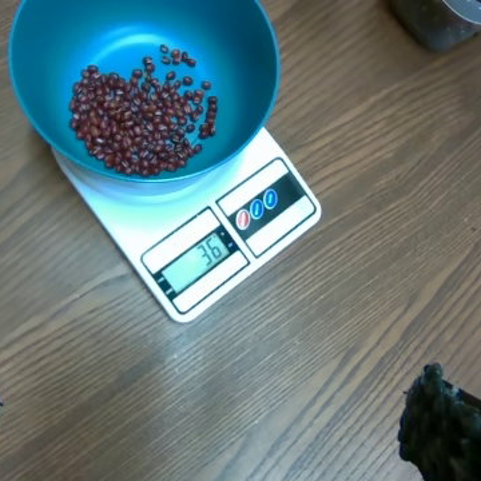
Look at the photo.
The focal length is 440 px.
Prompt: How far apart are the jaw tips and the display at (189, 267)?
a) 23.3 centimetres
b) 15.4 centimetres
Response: a

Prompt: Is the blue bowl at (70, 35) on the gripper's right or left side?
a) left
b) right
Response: a

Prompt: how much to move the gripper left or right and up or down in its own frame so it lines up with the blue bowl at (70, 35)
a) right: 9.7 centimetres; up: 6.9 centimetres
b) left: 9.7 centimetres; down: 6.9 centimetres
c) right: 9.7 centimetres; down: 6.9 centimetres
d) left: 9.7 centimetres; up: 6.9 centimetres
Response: d

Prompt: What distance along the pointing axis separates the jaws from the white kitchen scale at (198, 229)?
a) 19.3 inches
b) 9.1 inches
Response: b

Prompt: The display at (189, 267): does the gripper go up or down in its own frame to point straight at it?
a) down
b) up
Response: a

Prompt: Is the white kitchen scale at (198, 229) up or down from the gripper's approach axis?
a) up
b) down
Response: b

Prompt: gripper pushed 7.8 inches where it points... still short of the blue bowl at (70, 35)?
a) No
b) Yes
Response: b

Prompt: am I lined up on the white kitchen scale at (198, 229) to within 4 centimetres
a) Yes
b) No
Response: b

